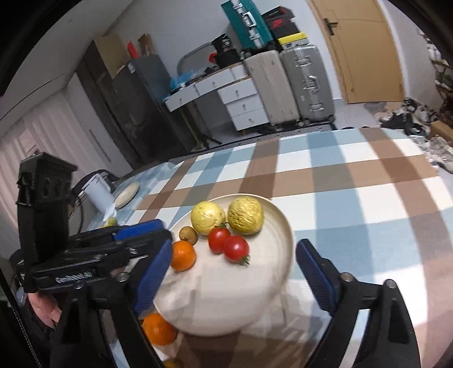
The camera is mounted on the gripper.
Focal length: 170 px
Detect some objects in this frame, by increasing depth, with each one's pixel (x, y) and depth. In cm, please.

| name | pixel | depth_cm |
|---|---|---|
| white plate | [217, 296] | 17.4 |
| red cherry tomato | [236, 249] | 18.6 |
| yellow wrinkled fruit | [245, 215] | 19.9 |
| red cherry tomato | [217, 237] | 20.8 |
| yellow wrinkled fruit | [205, 215] | 22.5 |
| white plate | [126, 195] | 81.9 |
| white pitcher | [97, 189] | 83.7 |
| silver suitcase | [303, 65] | 103.9 |
| silver suitcase | [267, 72] | 119.5 |

